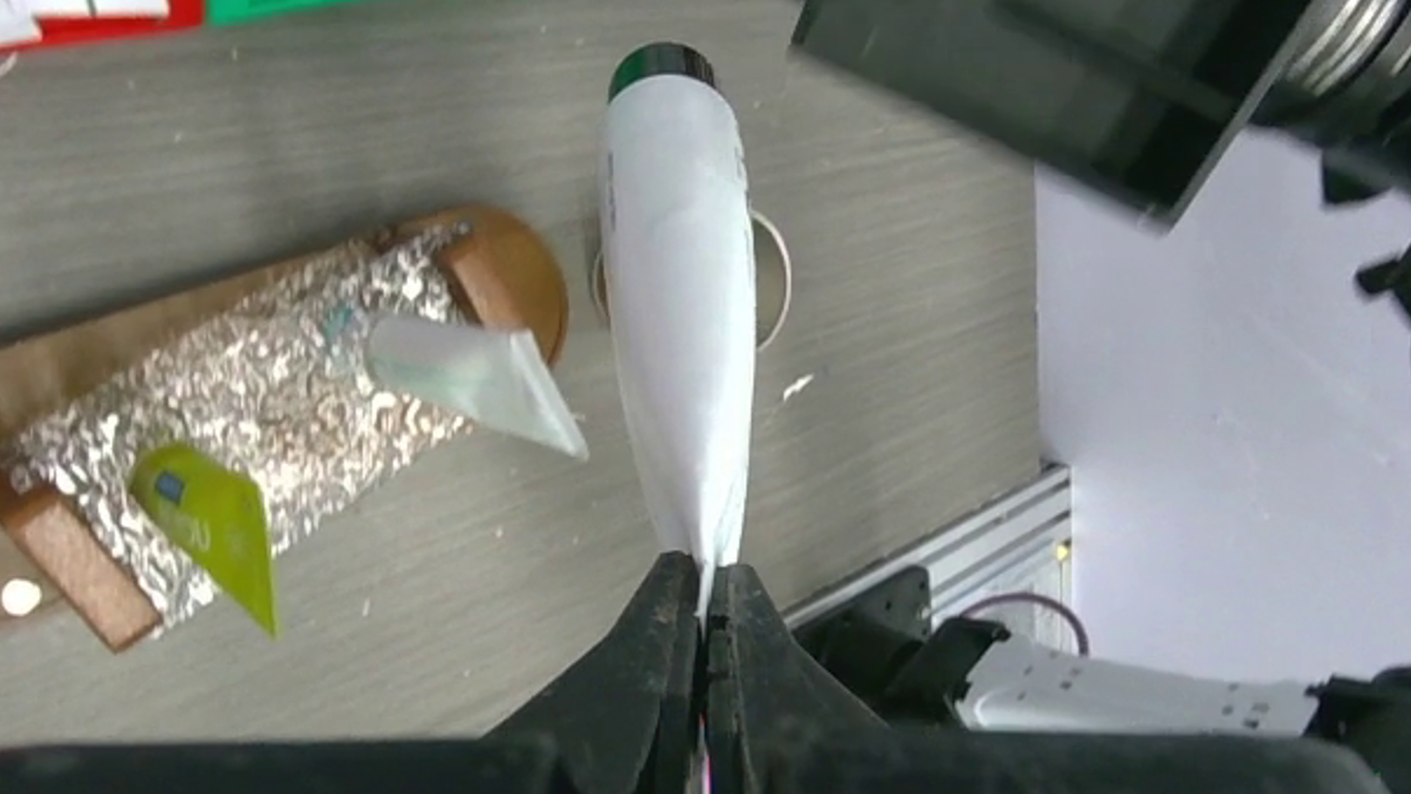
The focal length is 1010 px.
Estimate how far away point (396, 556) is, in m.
0.51
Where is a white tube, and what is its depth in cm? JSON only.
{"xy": [670, 179], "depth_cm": 19.3}
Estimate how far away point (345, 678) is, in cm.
50.3
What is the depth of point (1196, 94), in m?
0.19
